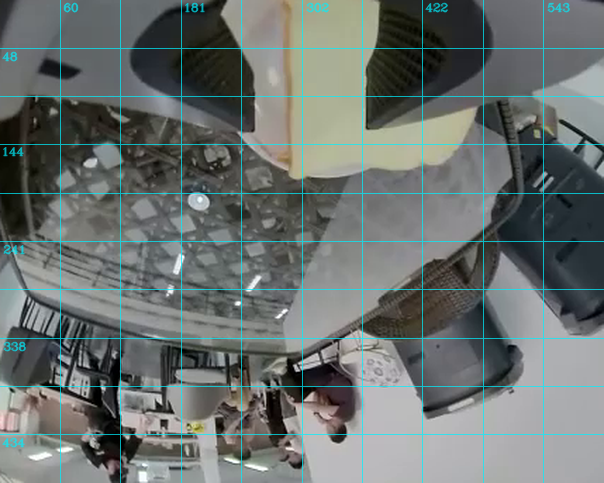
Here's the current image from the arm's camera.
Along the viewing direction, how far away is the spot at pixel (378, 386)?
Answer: About 1.80 m.
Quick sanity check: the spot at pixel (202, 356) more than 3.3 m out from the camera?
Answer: No.
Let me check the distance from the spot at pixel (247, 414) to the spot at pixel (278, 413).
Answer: About 1.46 m.
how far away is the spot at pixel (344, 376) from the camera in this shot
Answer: About 2.01 m.
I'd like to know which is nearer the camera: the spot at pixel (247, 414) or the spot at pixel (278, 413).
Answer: The spot at pixel (247, 414).
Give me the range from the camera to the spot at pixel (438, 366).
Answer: About 0.89 m.
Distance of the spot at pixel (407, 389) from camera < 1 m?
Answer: No.
